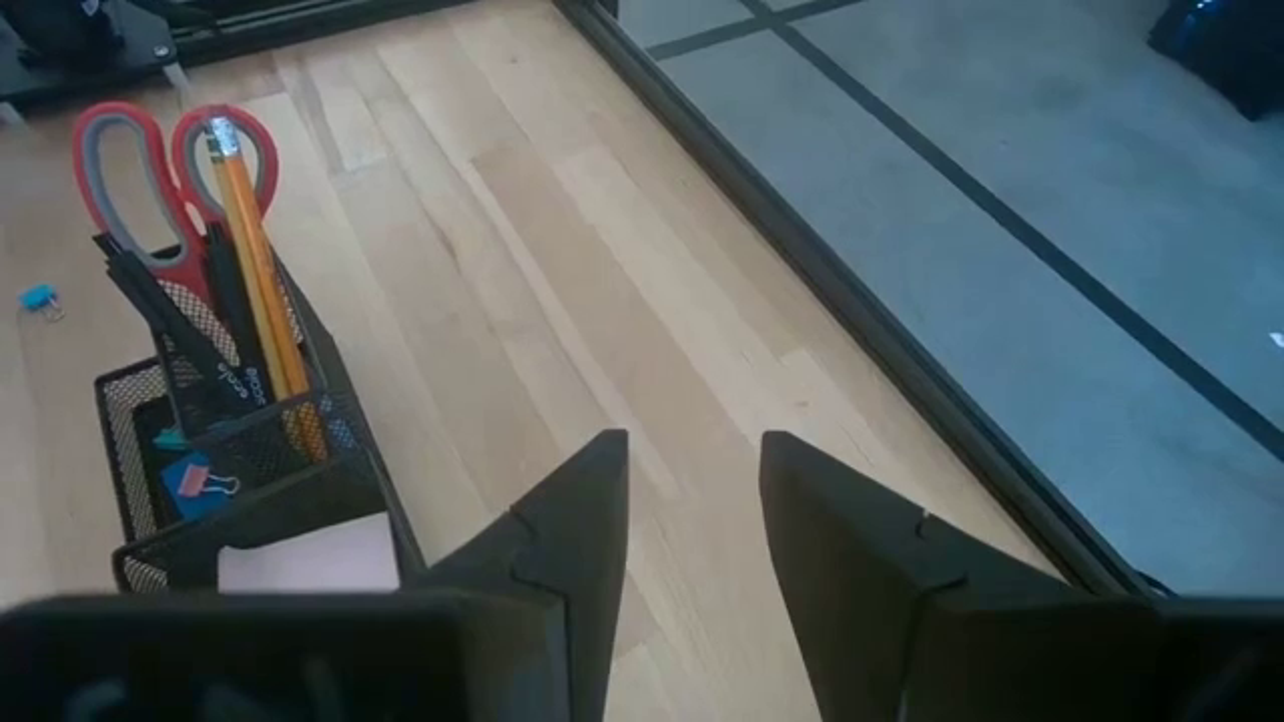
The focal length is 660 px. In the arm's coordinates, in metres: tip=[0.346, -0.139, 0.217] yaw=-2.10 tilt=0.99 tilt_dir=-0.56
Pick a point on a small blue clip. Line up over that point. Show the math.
Small blue clip: at (37, 299)
Going straight down, the gripper lands at: (643, 693)
Gap right in the picture: about -0.349 m
Gap up in the picture: about 0.194 m
Picture right, in the arm's axes = (cos(yaw), sin(yaw)) = (cos(-2.10), sin(-2.10)) = (-0.505, -0.863)
Picture up, in the arm's axes = (-sin(yaw), cos(yaw)) = (0.863, -0.505)
Move = gap right * picture right + gap up * picture up = -0.349 * (-0.505, -0.863) + 0.194 * (0.863, -0.505) = (0.344, 0.203) m
Goal = tip + move = (0.346, -0.139) + (0.344, 0.203) = (0.690, 0.064) m
Length of the move = sqrt(0.344^2 + 0.203^2) = 0.399 m
Lined up already (within 0.02 m)? 0.399 >= 0.02, so no
